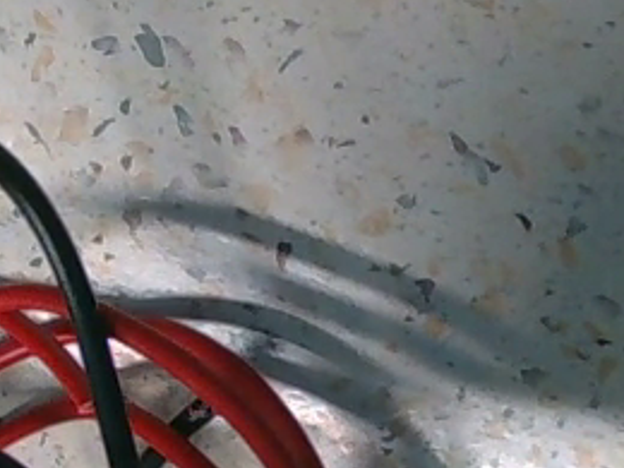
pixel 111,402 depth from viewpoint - 4 in
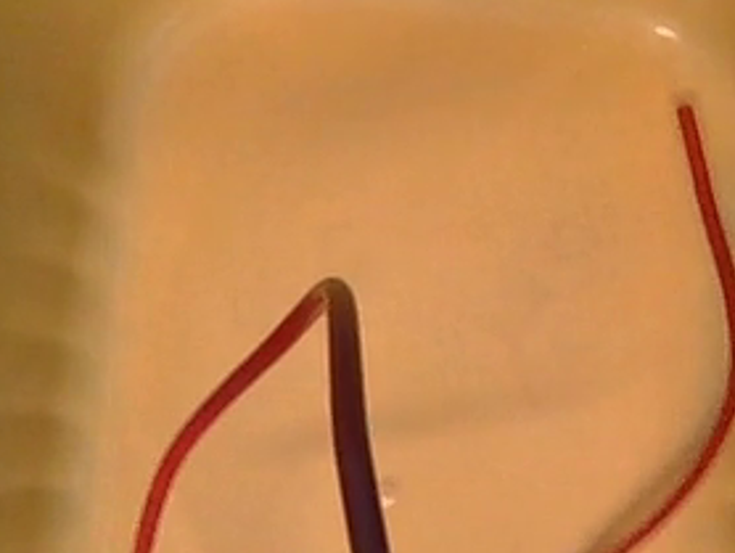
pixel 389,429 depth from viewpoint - 9 in
